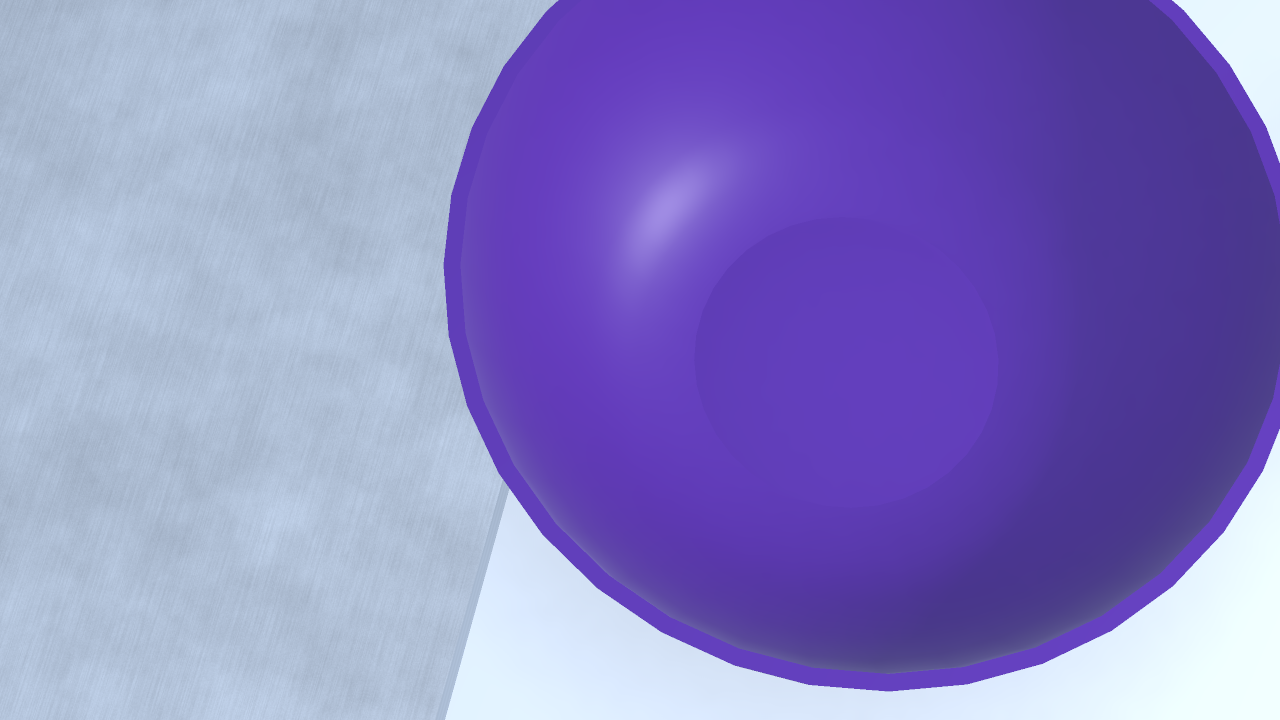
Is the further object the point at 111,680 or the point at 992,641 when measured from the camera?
the point at 111,680

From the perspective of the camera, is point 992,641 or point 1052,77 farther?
point 1052,77

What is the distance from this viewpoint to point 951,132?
50.0 cm

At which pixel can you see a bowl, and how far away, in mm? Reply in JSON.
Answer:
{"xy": [871, 319], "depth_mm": 498}

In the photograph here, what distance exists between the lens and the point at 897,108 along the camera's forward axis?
501 millimetres

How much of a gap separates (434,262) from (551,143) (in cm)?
97.7

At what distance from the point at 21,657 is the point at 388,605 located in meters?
0.204

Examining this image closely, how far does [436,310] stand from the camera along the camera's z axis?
143.7 cm

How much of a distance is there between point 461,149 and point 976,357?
3.257ft

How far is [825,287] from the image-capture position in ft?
1.642

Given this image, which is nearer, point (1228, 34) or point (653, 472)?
point (653, 472)

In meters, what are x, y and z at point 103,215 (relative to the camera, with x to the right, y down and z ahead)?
(-0.313, -0.084, 1.453)

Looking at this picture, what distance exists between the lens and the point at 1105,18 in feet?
1.540

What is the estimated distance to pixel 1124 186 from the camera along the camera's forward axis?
19.05 inches

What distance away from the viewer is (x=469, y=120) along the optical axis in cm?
147.2

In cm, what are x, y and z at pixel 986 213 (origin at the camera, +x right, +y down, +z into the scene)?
(7.0, -3.0, 50.2)

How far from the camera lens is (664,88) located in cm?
48.8

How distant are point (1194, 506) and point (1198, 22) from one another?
0.416 feet
